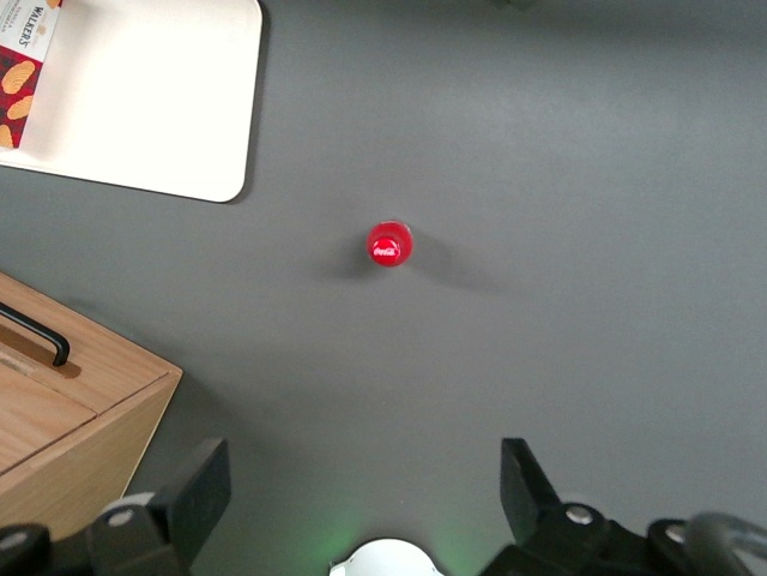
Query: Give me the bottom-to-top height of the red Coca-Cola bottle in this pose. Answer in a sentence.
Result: Its top is 15.5 centimeters up.
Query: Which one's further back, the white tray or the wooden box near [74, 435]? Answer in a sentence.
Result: That would be the white tray.
